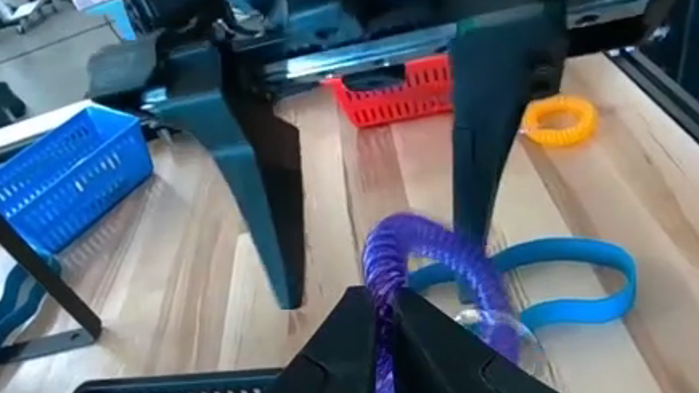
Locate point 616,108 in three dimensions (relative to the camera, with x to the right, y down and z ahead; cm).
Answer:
(19.0, -6.3, 38.2)

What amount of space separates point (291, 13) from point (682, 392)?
221 mm

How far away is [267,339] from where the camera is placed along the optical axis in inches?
12.21

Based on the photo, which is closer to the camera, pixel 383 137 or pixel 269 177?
pixel 269 177

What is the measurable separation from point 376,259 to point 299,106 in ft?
1.41

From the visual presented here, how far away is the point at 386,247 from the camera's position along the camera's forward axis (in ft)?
0.38

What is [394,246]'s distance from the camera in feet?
0.39

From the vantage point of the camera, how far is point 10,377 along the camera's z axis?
0.35 metres

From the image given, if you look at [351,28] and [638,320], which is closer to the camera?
[351,28]

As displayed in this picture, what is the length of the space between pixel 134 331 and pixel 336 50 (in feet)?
0.88

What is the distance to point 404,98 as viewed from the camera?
16.92 inches

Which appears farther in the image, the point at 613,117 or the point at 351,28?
the point at 613,117

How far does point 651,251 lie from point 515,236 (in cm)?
7.1

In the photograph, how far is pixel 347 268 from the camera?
33.6 cm

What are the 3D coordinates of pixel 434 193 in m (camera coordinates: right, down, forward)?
(0.059, -0.002, 0.368)

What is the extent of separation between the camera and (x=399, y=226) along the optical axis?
0.12m

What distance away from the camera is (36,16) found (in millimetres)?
4797
